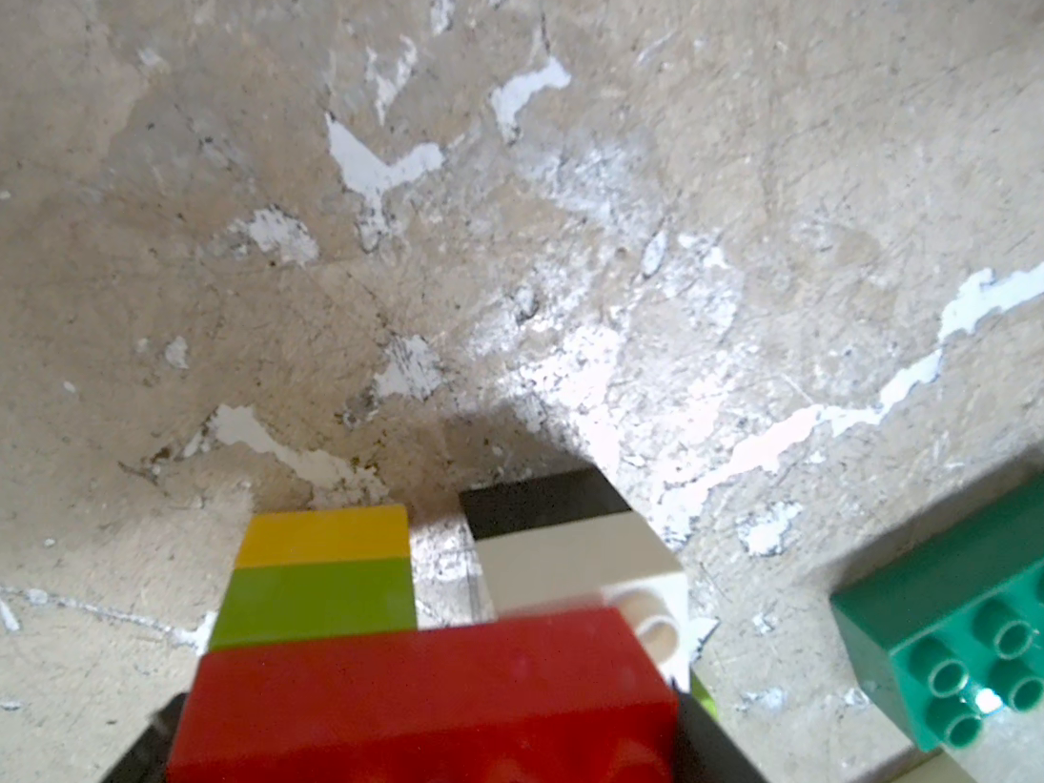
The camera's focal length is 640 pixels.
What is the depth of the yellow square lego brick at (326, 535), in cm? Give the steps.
Physical size ≈ 3.1 cm
Opposite edges: (243, 541), (407, 531)
Apparent size = √((407 − 243)² + (541 − 531)²) = 164 px
Depth = focal length × physical size / apparent size = 640 × 3.1 / 164 = 12.1 cm
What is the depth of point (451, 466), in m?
0.136
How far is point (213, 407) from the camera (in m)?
0.126
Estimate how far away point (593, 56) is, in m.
0.119
